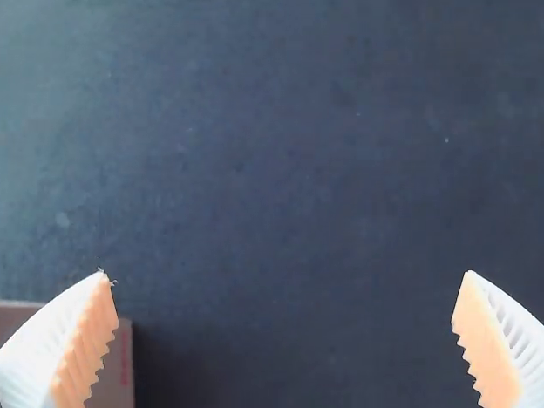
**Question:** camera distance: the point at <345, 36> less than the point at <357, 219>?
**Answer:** no

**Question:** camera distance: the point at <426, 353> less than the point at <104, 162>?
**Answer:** yes

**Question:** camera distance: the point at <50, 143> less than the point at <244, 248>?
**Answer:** no

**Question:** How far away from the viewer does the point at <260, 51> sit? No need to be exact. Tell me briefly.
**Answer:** The camera is separated from the point at <260, 51> by 432 mm.

